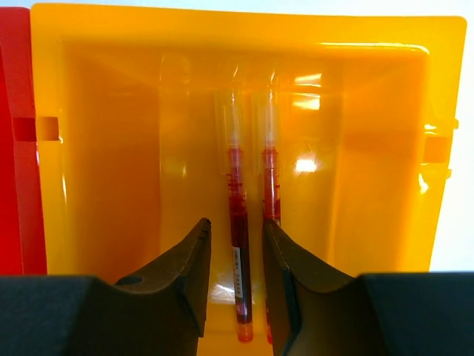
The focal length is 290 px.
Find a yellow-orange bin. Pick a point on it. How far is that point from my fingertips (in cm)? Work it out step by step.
Where the fingertips would meet: pixel (236, 226), depth: about 14.9 cm
Yellow-orange bin: pixel (127, 78), depth: about 11.2 cm
Ahead = object depth - fingertip depth = 11.2 - 14.9 = -3.7 cm
Right of the fingertips: about -4.2 cm
Down from the fingertips: about -6.3 cm
Distance = sqrt(ahead^2 + right^2 + down^2) = sqrt((-3.7)^2 + (-4.2)^2 + (-6.3)^2) = 8.4 cm
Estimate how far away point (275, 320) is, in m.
0.088
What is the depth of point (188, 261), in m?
0.090
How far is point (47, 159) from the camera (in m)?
0.083
